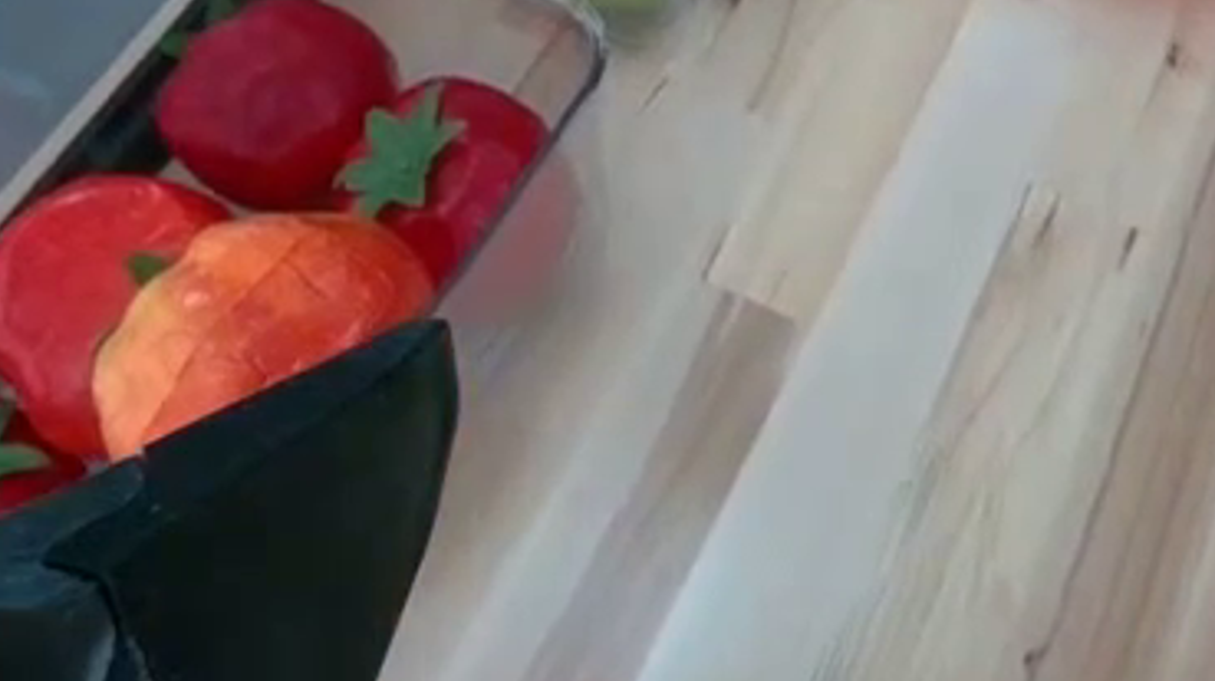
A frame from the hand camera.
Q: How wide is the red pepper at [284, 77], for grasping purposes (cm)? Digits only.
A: 5.6
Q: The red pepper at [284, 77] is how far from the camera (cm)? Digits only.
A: 31.3
